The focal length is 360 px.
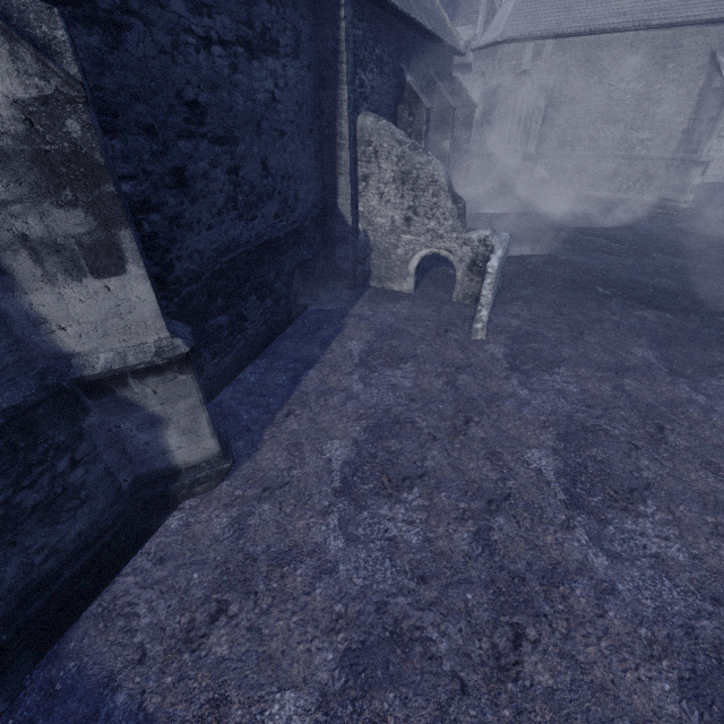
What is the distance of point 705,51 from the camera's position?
16.2 meters

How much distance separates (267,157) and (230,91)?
1347 mm

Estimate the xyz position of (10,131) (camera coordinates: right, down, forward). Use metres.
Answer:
(-2.85, -1.87, 2.94)

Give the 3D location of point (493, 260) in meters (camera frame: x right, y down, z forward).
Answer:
(3.18, -2.44, 8.73)

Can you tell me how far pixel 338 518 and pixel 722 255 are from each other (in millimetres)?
17418

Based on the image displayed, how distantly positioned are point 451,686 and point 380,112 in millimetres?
12848

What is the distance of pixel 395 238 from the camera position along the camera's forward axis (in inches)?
418

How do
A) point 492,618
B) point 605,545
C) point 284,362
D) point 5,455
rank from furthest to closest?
point 284,362, point 605,545, point 492,618, point 5,455

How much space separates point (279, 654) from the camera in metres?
3.82

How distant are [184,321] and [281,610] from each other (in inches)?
182

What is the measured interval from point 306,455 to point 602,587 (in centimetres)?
431

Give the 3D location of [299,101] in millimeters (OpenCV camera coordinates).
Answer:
(-1401, -5819, 8078)

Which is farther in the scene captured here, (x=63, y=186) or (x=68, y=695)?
(x=68, y=695)

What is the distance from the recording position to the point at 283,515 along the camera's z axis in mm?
5145

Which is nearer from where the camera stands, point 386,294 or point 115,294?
point 115,294

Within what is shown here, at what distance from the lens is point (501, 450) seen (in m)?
6.04

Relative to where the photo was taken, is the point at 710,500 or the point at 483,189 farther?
the point at 483,189

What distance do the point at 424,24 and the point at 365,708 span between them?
16.5 metres

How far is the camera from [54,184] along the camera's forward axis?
321cm

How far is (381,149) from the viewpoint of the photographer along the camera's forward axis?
9.49m

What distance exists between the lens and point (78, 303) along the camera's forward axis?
374 cm

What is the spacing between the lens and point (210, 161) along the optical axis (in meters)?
6.09

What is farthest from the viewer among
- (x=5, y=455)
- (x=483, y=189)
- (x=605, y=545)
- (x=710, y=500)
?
(x=483, y=189)
